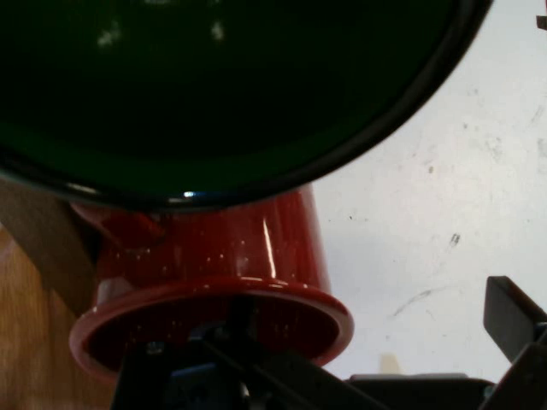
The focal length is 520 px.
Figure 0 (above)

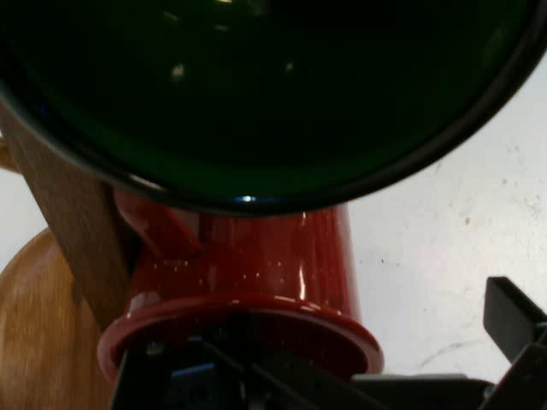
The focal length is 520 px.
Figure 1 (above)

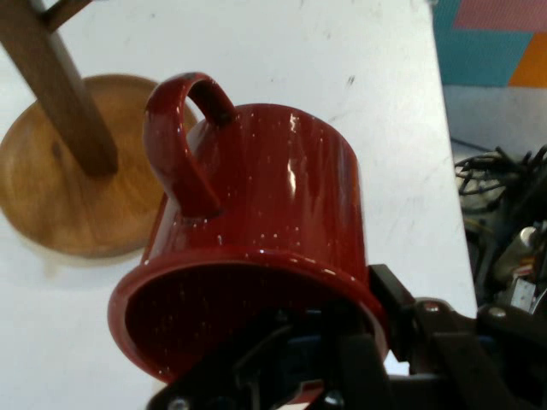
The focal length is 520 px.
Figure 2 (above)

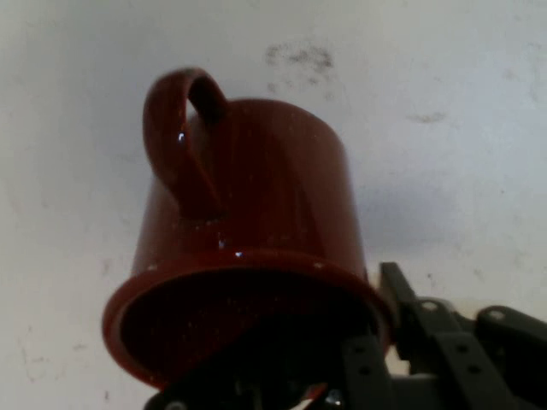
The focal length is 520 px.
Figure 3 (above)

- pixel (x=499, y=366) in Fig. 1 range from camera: 28 cm
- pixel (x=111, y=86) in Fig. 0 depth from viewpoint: 10 cm
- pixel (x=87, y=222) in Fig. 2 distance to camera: 35 cm
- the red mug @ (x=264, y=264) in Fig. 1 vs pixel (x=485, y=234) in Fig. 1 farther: Pixel (x=485, y=234) in Fig. 1
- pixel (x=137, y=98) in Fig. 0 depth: 10 cm
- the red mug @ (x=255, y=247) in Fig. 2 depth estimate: 13 cm
